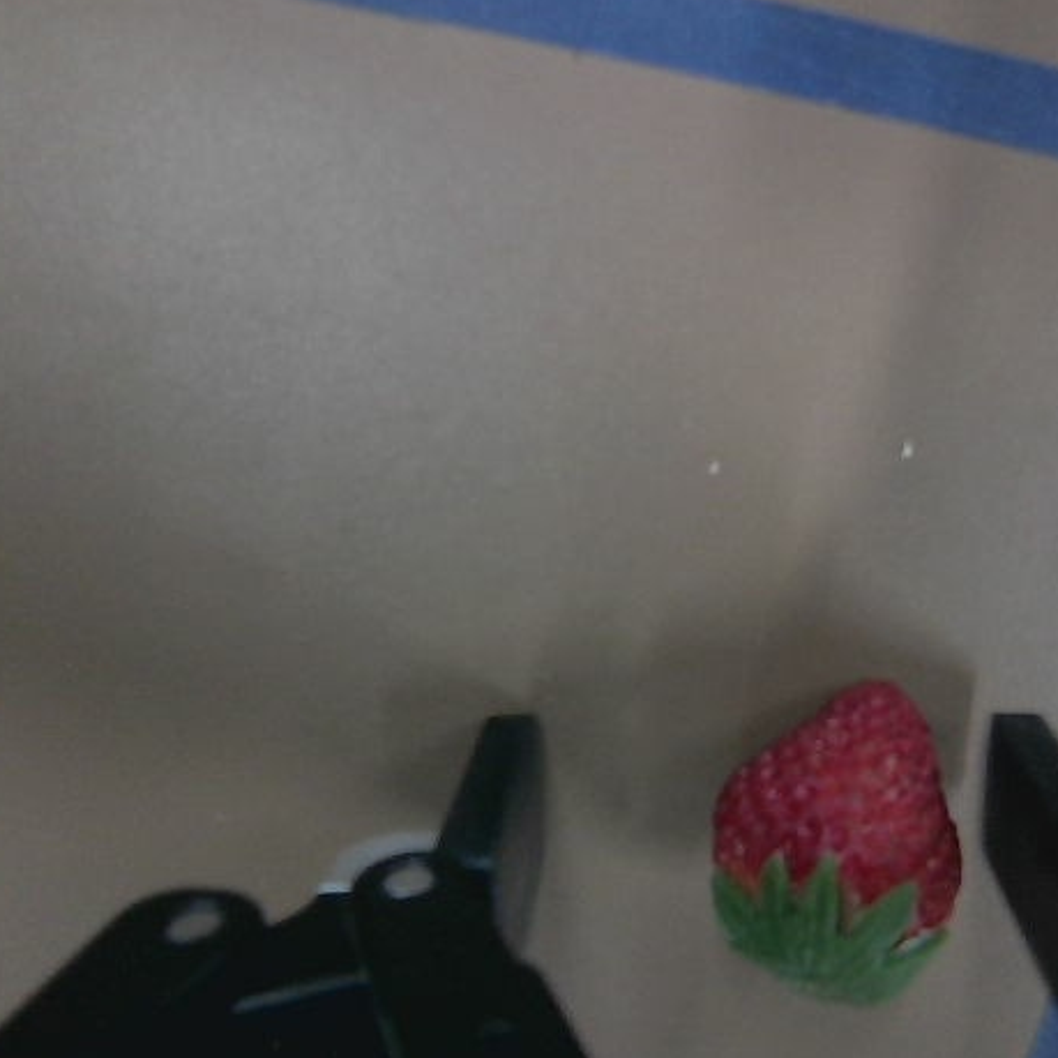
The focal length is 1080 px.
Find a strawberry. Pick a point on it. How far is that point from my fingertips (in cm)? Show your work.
Where the fingertips would meet: pixel (764, 774), depth ≈ 15.9 cm
Strawberry: pixel (835, 828), depth ≈ 13.8 cm
Ahead = object depth - fingertip depth = 13.8 - 15.9 = -2.1 cm
Right of the fingertips ≈ 0.8 cm
Down from the fingertips ≈ 0.2 cm
Straight-line distance = √(ahead² + right² + down²) = √((-2.1)² + 0.8² + 0.2²) = 2.3 cm
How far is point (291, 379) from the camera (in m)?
0.137
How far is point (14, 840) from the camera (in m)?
0.150
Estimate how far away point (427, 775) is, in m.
0.154
